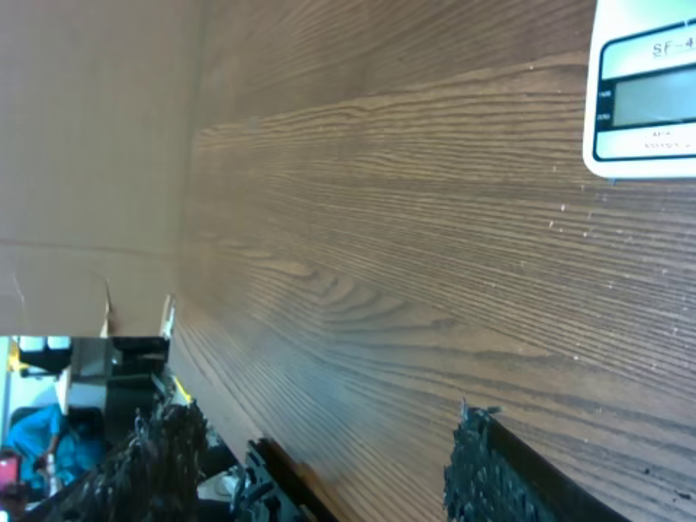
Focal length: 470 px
the white scale seen at [693, 106] left-right relation to gripper:
right
Wrist image vertical direction from the gripper axis for the white scale seen at [693, 106]:
up
